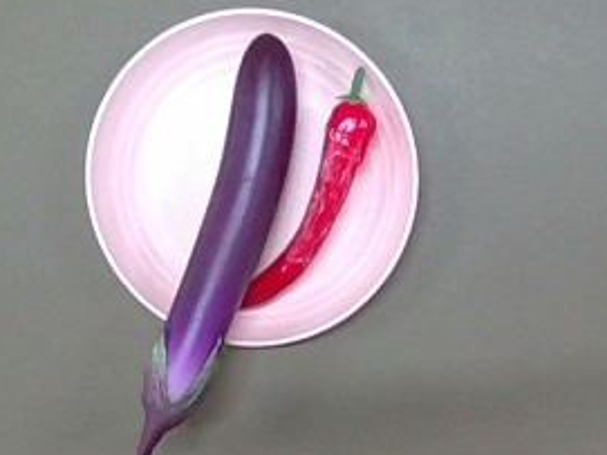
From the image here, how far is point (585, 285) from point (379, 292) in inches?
5.02

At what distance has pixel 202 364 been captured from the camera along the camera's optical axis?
0.487 m

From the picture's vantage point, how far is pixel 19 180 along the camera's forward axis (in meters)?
0.560

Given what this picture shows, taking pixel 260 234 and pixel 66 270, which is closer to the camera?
pixel 260 234

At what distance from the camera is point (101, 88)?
55.4cm

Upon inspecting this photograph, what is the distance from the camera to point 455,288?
1.752 feet

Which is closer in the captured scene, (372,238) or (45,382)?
(372,238)

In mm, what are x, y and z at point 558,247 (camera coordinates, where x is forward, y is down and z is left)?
(528, 13, -157)

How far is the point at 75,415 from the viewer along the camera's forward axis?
0.559 meters

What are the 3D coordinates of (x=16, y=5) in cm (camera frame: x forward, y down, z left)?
(55.8, -13.5, 17.5)

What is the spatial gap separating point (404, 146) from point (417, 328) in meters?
0.112

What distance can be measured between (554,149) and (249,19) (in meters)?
0.198

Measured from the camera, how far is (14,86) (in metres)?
0.559

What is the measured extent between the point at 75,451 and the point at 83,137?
0.200 metres

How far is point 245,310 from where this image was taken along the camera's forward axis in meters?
0.531

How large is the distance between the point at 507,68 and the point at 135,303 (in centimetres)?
27.2

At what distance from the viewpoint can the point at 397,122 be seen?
1.698 ft

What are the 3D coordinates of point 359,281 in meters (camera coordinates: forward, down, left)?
(0.521, 0.033, -0.034)

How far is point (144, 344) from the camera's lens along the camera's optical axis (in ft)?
1.817

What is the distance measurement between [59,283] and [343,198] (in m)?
0.190

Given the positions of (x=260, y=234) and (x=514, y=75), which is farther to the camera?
(x=514, y=75)
